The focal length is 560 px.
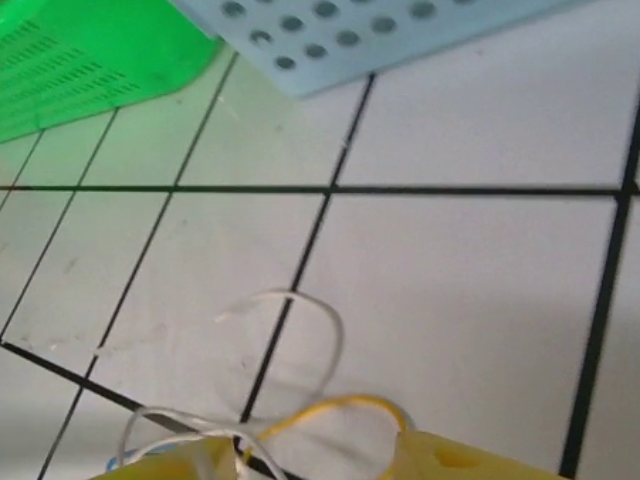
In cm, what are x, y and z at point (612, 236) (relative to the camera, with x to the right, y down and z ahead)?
(7.5, -0.1, 14.7)

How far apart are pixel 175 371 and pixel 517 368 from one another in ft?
0.426

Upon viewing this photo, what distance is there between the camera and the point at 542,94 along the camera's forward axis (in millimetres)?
179

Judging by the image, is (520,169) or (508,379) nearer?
(508,379)

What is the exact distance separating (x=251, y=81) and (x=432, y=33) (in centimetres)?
10.7

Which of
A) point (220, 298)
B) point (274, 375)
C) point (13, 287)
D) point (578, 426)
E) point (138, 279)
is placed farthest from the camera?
point (13, 287)

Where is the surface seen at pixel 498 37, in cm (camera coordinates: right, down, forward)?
(6.3, -7.1, 20.1)

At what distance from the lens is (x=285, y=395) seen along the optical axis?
0.592 ft

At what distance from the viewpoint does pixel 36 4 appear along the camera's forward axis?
226 millimetres

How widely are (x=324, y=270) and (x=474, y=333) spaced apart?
6.0 centimetres

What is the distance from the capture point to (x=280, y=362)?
18.8cm

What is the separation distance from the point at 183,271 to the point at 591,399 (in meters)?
0.166

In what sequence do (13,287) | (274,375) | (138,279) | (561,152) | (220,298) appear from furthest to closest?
1. (13,287)
2. (138,279)
3. (220,298)
4. (274,375)
5. (561,152)

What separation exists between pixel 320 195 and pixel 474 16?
82 millimetres

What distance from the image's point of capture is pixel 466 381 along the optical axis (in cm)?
15.0

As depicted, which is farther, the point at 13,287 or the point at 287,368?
the point at 13,287

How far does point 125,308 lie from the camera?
0.253 meters

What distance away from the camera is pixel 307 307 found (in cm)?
19.3

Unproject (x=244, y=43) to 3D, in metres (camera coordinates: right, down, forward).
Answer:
(-0.029, -0.076, 0.217)

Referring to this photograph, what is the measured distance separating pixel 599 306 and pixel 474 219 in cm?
4.5

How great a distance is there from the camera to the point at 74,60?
0.284 metres

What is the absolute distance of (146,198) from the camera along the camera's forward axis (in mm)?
286

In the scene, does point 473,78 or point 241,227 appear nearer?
point 473,78
